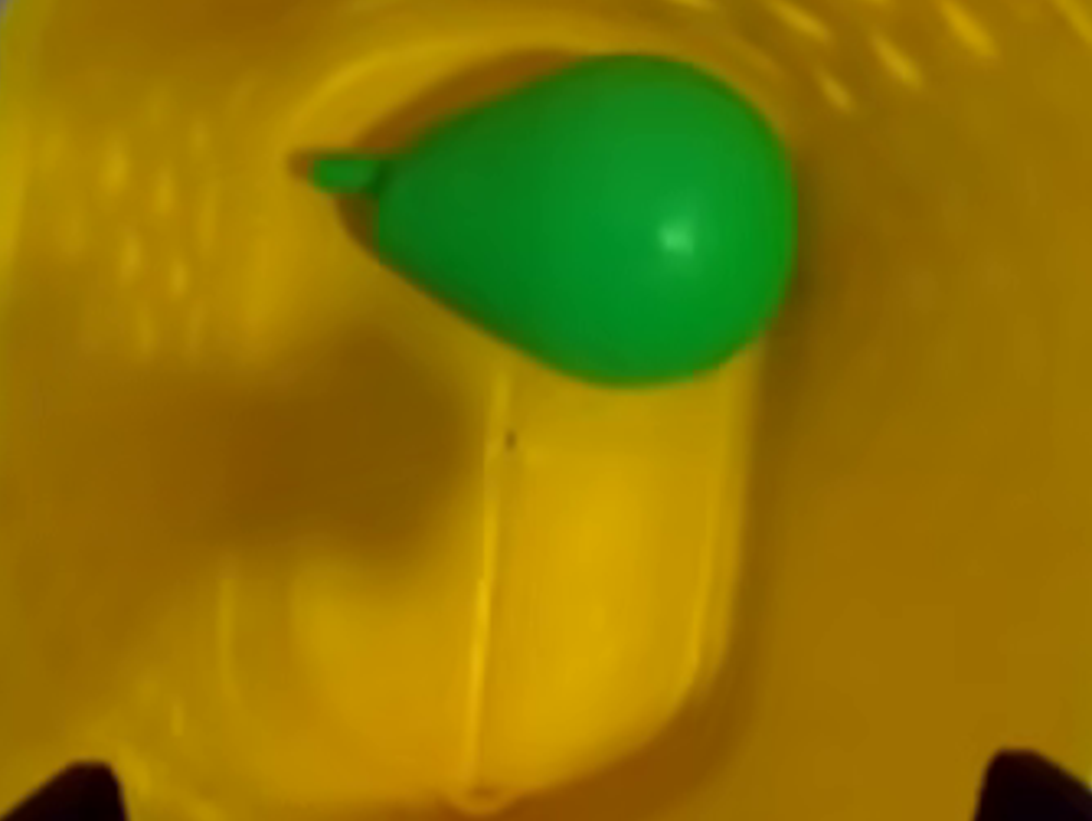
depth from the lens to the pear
21.6 cm
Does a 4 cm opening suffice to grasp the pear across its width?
no
